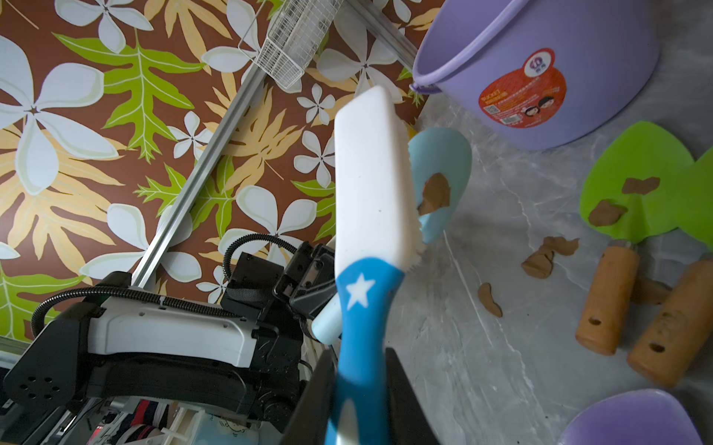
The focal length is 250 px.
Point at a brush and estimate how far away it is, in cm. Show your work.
Pixel: (380, 246)
Endpoints: (335, 265), (410, 267)
Apparent span = sqrt((410 - 335)^2 + (267 - 265)^2) = 75 px
True span: about 3.0 cm
Distance from the camera = focal length * true span / apparent span = 250 * 3.0 / 75 = 10.0 cm
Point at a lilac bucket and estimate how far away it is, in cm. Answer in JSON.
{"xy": [543, 65], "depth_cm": 23.4}
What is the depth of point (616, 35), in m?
0.229
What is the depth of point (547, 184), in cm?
29.8
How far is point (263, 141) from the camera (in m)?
0.627
